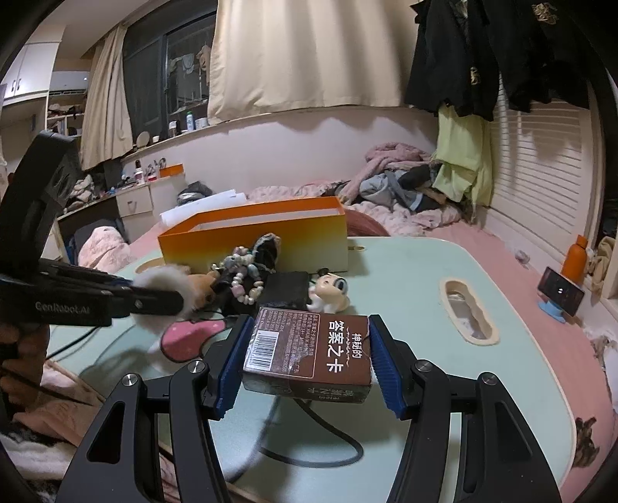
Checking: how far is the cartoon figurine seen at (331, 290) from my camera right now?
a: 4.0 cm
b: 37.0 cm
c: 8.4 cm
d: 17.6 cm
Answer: d
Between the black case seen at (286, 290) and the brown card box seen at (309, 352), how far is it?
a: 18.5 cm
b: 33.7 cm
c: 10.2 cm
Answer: c
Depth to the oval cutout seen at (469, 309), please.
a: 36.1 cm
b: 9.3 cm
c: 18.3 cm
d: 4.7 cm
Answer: c
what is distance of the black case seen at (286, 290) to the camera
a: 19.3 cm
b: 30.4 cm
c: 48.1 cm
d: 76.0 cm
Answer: a
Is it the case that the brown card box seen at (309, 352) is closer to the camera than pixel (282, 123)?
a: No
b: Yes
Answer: b
